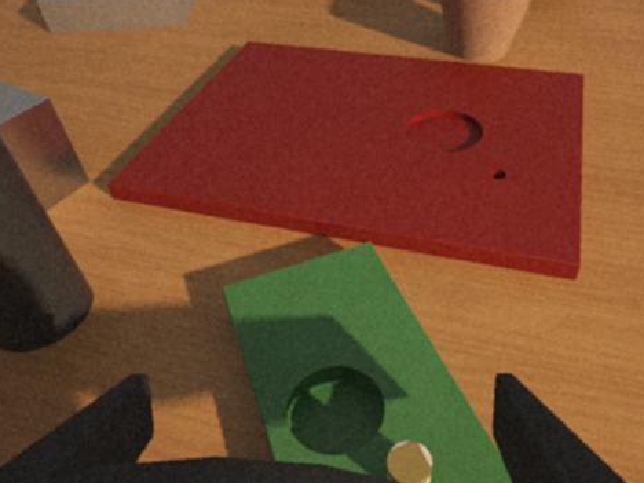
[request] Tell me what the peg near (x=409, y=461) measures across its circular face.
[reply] 1.0 centimeters
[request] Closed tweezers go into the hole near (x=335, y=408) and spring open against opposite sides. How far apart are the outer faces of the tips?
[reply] 2.7 centimeters
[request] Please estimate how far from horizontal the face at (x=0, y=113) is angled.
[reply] 1 deg
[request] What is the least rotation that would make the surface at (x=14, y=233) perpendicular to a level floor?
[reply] 0 deg
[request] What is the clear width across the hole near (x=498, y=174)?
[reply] 0.7 centimeters
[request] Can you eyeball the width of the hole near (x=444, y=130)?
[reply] 3.5 centimeters
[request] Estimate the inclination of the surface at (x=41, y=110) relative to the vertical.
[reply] 1 deg
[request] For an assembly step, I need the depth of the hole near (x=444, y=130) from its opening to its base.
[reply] 0.3 centimeters
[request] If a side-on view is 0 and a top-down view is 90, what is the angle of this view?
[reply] 43 deg
